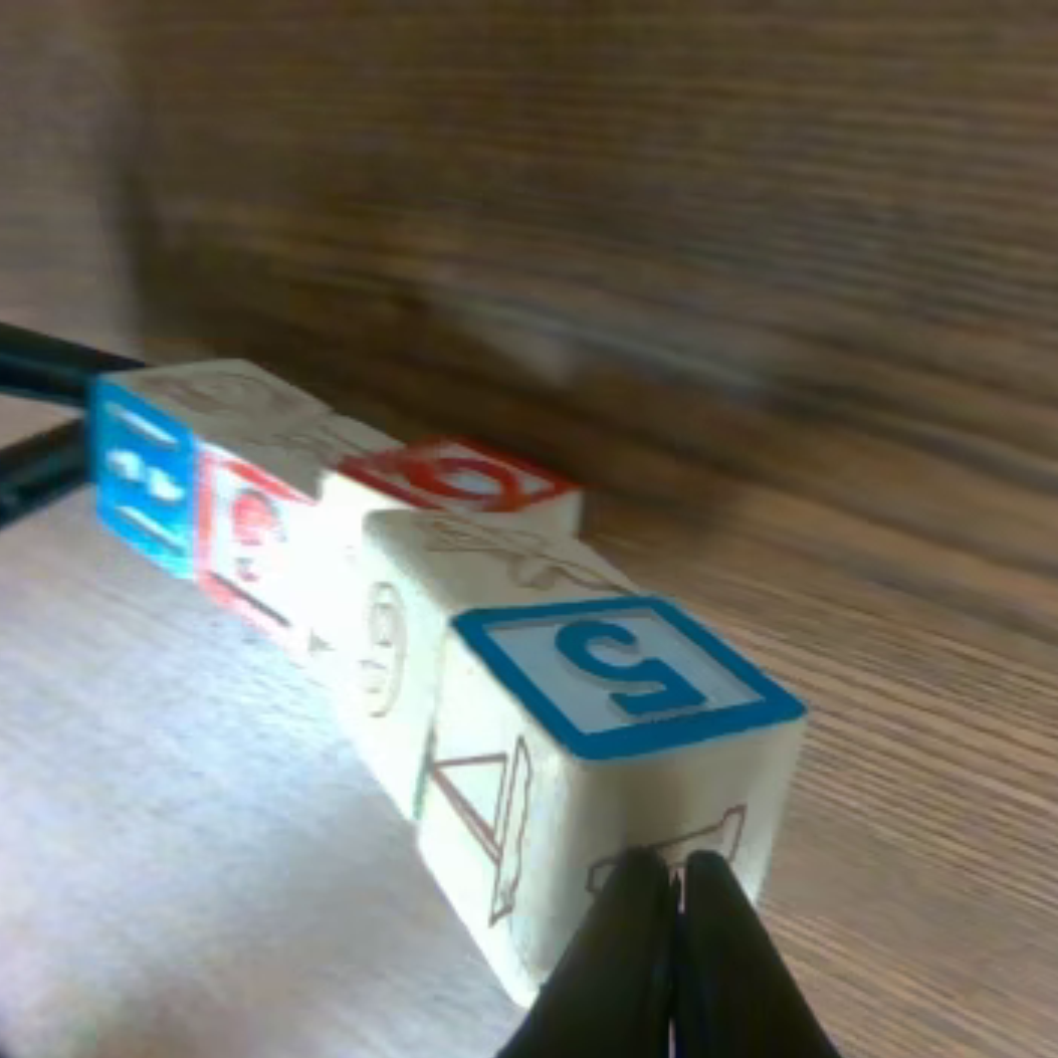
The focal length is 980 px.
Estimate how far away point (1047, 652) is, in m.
0.130
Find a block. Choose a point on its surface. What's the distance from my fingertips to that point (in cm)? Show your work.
Where the fingertips would meet: at (664, 898), depth ≈ 9.5 cm
Block: at (170, 408), depth ≈ 17.0 cm
Forward = object depth − fingertip depth = 17.0 − 9.5 = 7.5 cm
Right of the fingertips ≈ -8.7 cm
Down from the fingertips ≈ -5.8 cm
Straight-line distance = √(forward² + right² + down²) = √(7.5² + (-8.7)² + (-5.8)²) = 12.9 cm
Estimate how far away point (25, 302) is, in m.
0.240
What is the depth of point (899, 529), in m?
0.137
